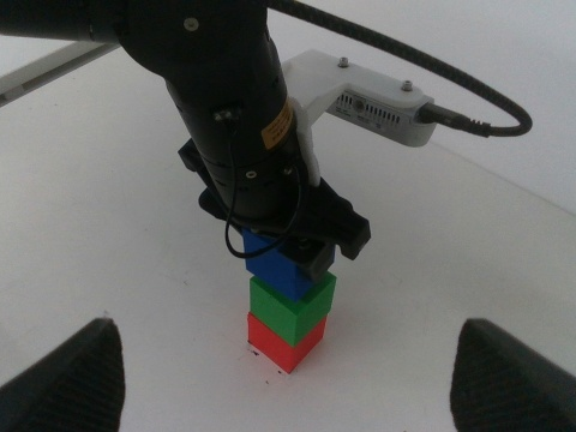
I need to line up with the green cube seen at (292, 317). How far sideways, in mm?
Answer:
17 millimetres to the right, more or less.
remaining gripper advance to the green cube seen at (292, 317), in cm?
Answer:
The green cube seen at (292, 317) is 26.1 centimetres ahead.
